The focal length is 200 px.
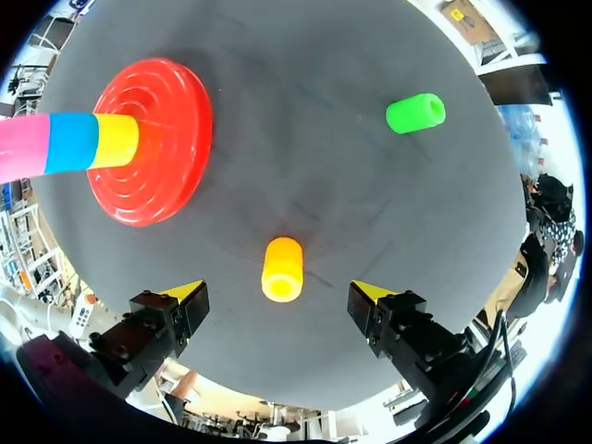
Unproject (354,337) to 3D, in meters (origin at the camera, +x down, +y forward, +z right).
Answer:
(0.161, 0.211, 0.093)

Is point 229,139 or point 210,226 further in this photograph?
point 210,226

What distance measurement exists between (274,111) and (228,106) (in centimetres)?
3.9

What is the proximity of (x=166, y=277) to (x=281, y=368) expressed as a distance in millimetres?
219

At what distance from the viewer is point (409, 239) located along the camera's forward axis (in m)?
0.169

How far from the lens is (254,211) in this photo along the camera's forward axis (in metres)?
0.166

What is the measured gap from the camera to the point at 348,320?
7.92 inches

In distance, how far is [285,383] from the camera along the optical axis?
0.844 ft

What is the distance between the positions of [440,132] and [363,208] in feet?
0.388

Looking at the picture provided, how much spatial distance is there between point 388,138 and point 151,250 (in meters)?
0.266

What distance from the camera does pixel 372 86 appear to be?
0.423ft

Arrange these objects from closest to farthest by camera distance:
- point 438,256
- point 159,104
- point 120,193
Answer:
point 159,104
point 120,193
point 438,256

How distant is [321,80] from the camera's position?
131 millimetres

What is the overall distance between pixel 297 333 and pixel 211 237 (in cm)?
15.4

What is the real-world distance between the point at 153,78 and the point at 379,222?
246mm

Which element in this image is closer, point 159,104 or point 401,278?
point 159,104

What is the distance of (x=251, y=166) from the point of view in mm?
155

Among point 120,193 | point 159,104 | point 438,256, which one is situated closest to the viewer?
point 159,104

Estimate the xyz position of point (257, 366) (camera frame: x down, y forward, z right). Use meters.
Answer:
(0.238, 0.239, -0.043)

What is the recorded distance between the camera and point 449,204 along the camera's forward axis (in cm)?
15.6

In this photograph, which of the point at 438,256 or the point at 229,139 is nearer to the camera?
the point at 229,139

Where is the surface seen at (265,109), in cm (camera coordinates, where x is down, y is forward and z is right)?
(-8.6, 14.0, -1.6)

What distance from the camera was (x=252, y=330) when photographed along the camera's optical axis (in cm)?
21.0
